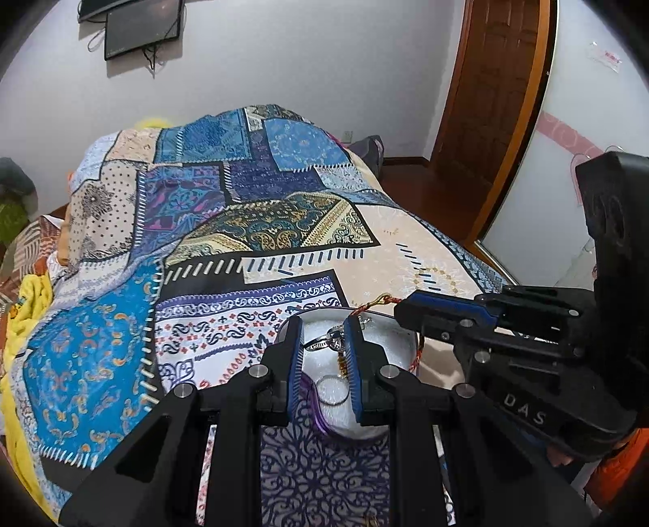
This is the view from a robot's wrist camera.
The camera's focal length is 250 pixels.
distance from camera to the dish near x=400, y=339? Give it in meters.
0.161m
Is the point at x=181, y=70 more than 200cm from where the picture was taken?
no
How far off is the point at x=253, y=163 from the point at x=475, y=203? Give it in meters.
1.640m
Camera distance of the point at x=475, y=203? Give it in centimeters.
155.6cm
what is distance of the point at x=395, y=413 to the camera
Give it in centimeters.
6.1cm
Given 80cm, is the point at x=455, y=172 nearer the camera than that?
no
